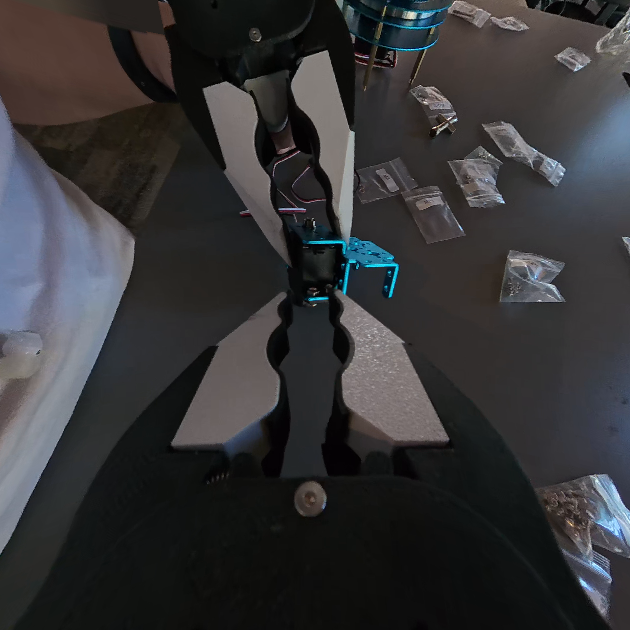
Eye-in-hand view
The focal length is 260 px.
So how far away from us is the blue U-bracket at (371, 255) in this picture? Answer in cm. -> about 16.6 cm
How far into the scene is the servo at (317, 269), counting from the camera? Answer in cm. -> about 15.3 cm
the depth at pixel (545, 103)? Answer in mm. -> about 355 mm
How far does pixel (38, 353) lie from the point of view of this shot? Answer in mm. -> about 124 mm
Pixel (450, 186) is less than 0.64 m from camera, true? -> yep
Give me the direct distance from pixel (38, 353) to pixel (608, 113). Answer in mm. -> about 660 mm
